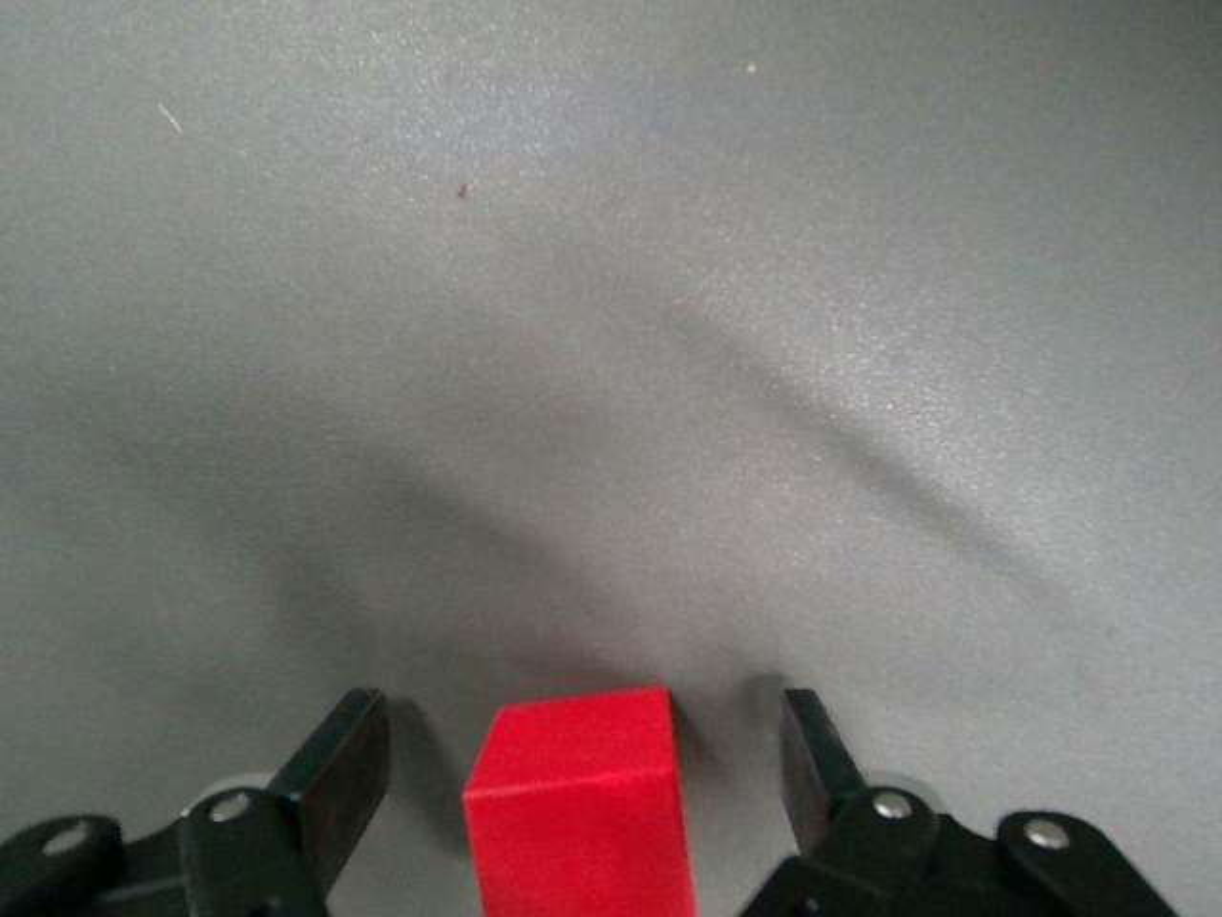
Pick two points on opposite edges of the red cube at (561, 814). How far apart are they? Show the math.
True size: about 3.5 cm
Edge pixels: (467, 826), (681, 800)
Size in the image = sqrt((681 - 467)^2 + (826 - 800)^2) = 216 px
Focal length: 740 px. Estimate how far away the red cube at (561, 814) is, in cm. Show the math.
Depth = focal length * true size / size in the image = 740 * 3.5 / 216 = 12.0 cm
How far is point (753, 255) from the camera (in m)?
0.148
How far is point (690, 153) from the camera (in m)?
0.147
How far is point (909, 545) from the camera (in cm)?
15.1
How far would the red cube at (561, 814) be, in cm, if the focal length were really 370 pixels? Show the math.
Depth = focal length * true size / size in the image = 370 * 3.5 / 216 = 6.0 cm
